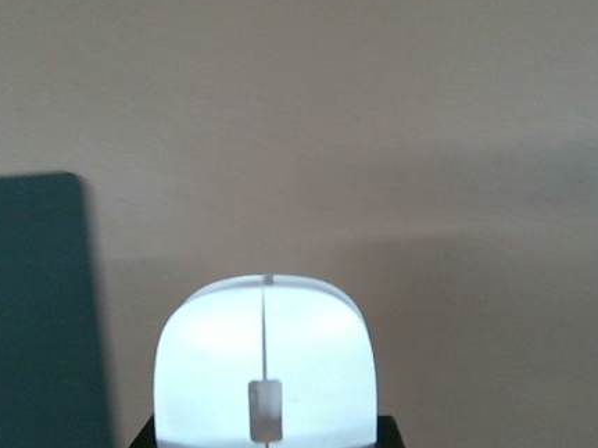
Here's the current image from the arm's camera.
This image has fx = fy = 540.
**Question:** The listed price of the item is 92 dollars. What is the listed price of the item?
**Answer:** 92 dollars

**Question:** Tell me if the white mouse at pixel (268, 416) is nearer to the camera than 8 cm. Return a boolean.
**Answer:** False

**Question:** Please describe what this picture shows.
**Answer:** The picture shows a white computer mouse with a grey scroll wheel at the bottom, with part of a dark green, flat-looking object at the left edge.

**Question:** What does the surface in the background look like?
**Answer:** It is a plain, brownish-beige surface.

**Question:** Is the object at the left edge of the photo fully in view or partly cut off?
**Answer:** Partly cut off

